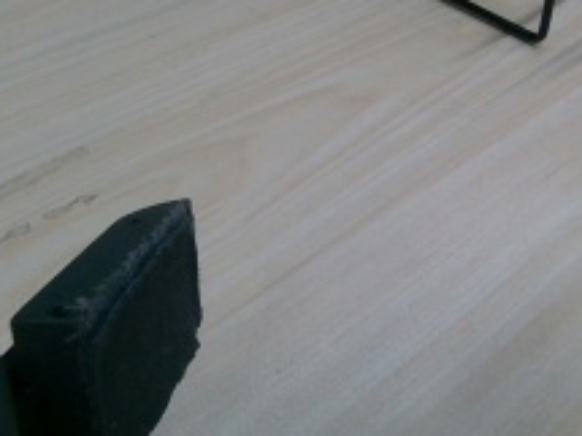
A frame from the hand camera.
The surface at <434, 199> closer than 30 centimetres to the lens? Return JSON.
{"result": true}

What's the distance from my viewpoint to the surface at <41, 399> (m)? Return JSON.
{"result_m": 0.069}

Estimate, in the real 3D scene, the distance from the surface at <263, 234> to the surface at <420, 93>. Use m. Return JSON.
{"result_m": 0.093}

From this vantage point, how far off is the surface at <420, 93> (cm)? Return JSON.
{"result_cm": 23.9}

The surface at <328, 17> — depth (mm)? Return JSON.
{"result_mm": 283}

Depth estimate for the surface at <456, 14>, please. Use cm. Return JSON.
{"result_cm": 27.4}

